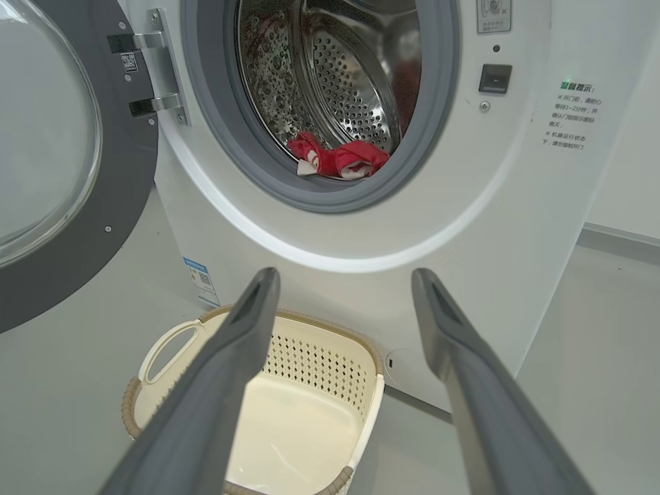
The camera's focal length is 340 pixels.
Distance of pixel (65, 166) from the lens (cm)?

Estimated at 35.0 cm.

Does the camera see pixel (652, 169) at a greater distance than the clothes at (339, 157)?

yes

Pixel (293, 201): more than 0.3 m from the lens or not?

yes

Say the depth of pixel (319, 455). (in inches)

Close to 17.6 in.

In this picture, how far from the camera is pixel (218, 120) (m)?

Maybe 0.419 m.

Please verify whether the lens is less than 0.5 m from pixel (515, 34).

yes

